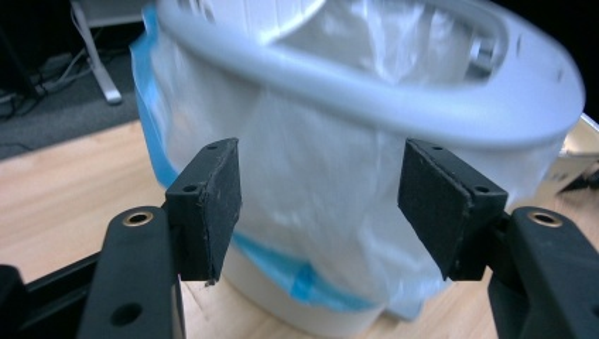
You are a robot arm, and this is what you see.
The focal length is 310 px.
1. Which is at a greater distance from the camera, the spot at [466, 156] or the spot at [523, 222]?
The spot at [466, 156]
2. What's the camera's distance to the pale blue bag at [332, 175]? I need it in cm. Round it.
Approximately 12 centimeters
3. Estimate how far from the lens the spot at [57, 123] is. I need it in cm. Round it.
Approximately 139 centimeters
4. So how far away from us is the spot at [86, 115] in this picture? I need it in cm. Round it.
Approximately 145 centimeters
